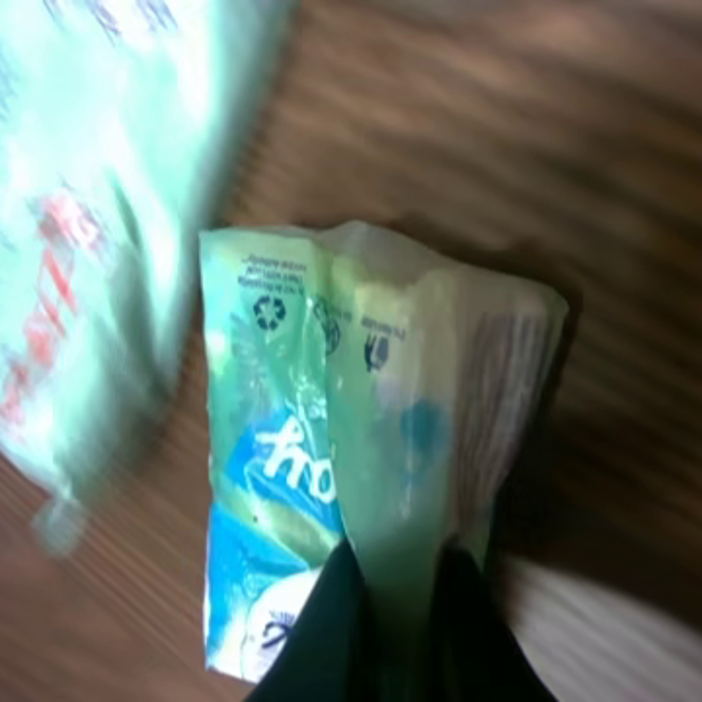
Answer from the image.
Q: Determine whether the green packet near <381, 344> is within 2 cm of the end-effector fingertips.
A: No
